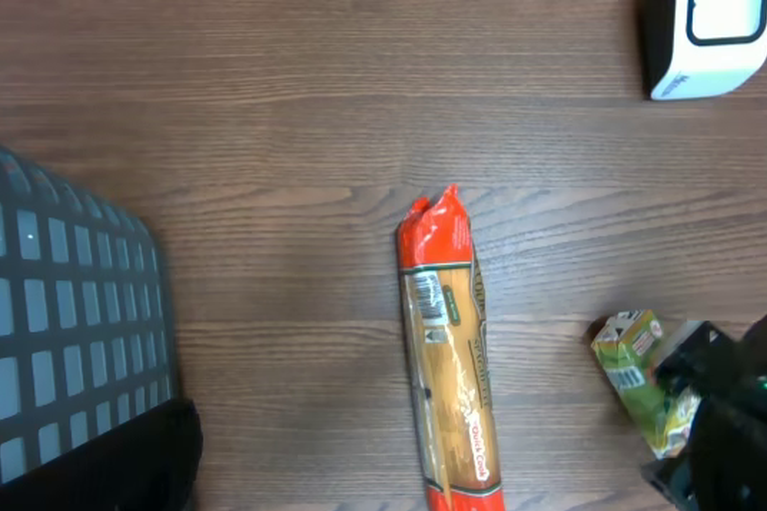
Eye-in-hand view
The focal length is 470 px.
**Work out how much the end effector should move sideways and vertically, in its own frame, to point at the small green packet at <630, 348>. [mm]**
Move the gripper 150 mm right and 151 mm down.

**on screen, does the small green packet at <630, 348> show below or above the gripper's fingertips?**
In the camera image, the small green packet at <630, 348> is above the gripper's fingertips.

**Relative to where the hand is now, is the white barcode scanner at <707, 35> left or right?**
The answer is right.

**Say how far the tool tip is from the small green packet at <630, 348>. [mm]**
310 mm in a straight line.

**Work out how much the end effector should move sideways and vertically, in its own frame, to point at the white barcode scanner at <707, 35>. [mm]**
It's 230 mm right and 71 mm up.

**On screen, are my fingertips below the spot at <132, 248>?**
Yes.

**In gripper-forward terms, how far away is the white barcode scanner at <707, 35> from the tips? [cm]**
37.0 cm along the approach axis.

